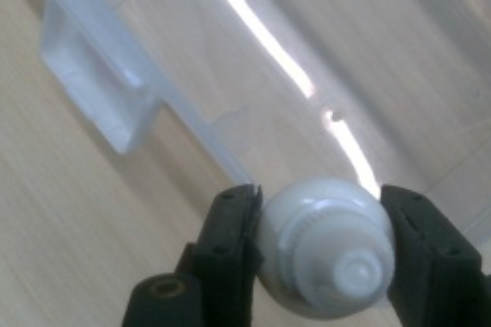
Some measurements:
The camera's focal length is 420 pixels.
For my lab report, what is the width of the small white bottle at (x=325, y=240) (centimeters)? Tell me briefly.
To grasp the small white bottle at (x=325, y=240), the gripper must open about 2.7 centimeters.

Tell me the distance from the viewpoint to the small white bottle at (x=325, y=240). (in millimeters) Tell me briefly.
Measured from the camera, the small white bottle at (x=325, y=240) is 79 millimeters away.

